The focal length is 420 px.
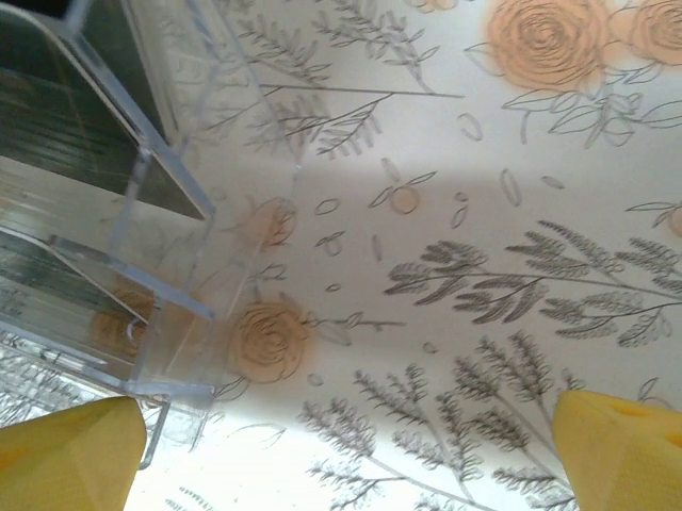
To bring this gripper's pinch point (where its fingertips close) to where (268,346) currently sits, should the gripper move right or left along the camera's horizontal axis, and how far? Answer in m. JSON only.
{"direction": "left", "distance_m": 0.026}

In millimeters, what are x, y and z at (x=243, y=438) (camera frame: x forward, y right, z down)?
(131, -32, 58)

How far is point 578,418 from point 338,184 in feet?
0.312

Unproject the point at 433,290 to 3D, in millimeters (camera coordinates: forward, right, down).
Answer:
(133, 29, 11)

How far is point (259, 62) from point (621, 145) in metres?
0.128

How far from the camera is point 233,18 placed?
155mm

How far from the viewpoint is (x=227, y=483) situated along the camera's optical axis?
130 millimetres

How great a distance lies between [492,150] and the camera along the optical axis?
0.455ft

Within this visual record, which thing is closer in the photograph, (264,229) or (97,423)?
(97,423)

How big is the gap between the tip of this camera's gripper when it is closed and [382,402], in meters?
0.039

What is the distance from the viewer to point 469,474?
4.90 inches

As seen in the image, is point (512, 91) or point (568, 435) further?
point (512, 91)

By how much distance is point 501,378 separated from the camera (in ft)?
0.419

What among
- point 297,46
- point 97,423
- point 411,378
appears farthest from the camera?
point 297,46

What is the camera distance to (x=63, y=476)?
6.8cm

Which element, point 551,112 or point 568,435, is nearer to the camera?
point 568,435

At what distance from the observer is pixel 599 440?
0.259ft

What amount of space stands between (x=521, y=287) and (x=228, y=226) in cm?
9.9

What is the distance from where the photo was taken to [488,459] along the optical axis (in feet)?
0.409

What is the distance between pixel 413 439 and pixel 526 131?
107 millimetres

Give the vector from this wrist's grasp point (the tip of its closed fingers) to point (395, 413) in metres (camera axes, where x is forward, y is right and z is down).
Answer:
(0.036, 0.015, 0.014)

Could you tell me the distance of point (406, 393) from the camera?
12.9 centimetres

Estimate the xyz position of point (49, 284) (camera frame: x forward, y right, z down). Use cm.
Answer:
(14.5, -10.4, 1.0)

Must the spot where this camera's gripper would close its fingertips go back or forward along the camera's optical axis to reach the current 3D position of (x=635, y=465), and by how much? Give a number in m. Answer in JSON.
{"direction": "back", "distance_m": 0.024}

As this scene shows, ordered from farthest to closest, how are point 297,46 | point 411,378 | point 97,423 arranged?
1. point 297,46
2. point 411,378
3. point 97,423

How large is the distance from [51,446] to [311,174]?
0.103 meters

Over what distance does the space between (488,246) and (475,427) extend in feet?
0.185
